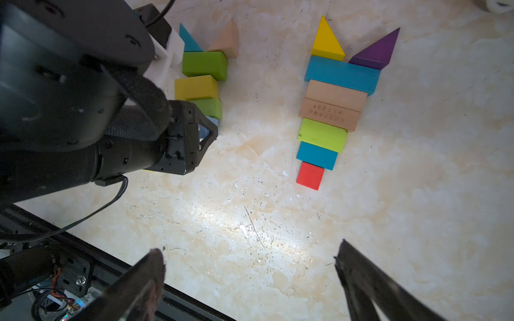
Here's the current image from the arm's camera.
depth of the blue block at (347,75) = 237 millimeters
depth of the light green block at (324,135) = 244 millimeters
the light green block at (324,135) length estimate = 61 millimeters
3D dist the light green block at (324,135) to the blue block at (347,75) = 79 millimeters
